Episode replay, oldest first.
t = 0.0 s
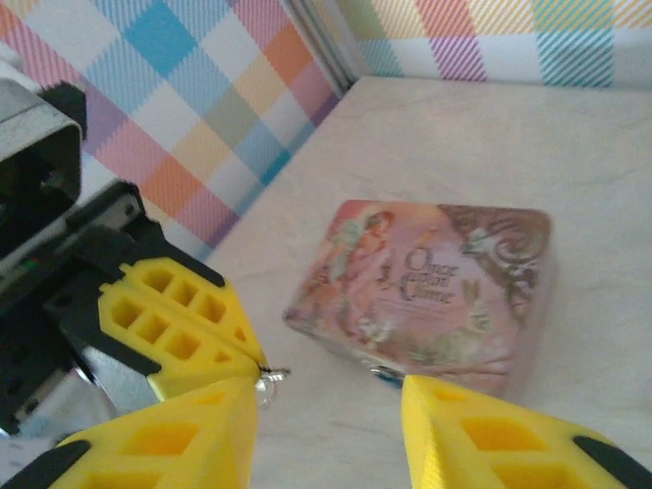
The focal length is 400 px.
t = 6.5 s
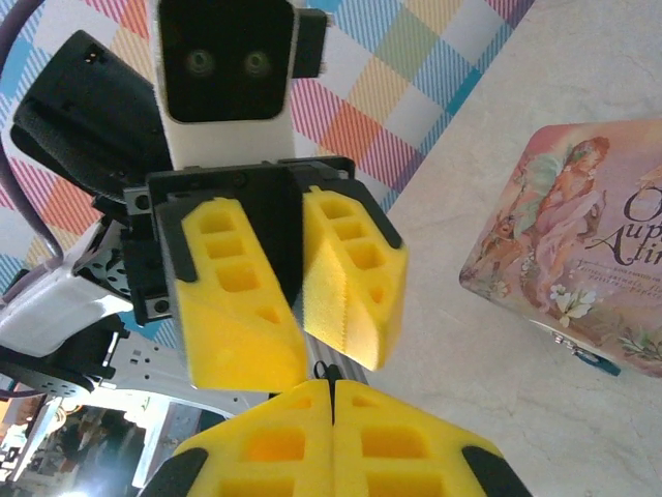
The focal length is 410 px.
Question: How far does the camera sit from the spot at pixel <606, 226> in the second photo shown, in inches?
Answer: about 12.0 inches

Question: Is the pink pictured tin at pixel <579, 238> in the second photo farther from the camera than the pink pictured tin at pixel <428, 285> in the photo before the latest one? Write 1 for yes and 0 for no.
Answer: 0

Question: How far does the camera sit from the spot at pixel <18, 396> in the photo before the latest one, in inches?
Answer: about 5.8 inches

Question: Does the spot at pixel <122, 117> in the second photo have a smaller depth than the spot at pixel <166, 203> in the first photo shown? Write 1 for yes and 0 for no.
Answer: 1

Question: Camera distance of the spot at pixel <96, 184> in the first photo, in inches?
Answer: about 25.9 inches

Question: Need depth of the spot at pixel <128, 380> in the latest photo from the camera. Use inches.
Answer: about 17.7 inches

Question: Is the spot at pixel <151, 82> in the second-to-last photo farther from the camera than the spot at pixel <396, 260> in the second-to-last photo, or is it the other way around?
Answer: the spot at pixel <151, 82> in the second-to-last photo

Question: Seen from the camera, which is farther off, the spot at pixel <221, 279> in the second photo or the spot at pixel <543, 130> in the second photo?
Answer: the spot at pixel <543, 130> in the second photo

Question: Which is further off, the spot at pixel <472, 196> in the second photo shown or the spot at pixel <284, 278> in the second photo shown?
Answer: the spot at pixel <472, 196> in the second photo shown

